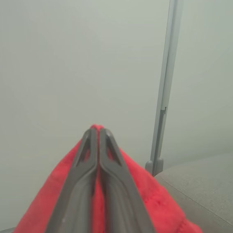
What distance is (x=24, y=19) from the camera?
58.5 centimetres

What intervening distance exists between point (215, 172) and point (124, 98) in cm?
42.7

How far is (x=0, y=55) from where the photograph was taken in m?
0.57

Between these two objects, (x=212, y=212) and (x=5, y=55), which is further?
(x=5, y=55)

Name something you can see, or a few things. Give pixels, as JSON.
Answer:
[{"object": "red clothing", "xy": [151, 206]}]

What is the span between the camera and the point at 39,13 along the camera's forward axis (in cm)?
60.3

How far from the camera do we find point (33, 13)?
1.950 ft

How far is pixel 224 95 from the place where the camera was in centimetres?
118.4

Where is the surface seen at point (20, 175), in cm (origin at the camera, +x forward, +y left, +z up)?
(68.3, 33.9, -21.0)

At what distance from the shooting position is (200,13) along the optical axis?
3.062ft

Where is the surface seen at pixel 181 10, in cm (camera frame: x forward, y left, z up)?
(88.0, -28.0, 45.4)

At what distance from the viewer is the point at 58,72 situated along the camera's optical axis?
0.68m

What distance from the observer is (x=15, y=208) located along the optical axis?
2.301ft

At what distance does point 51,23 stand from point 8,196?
61.1cm

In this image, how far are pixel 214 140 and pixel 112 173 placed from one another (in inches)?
52.36

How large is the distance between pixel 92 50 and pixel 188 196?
0.57 m

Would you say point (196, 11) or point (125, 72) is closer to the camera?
point (125, 72)

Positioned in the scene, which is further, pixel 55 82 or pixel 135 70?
pixel 135 70
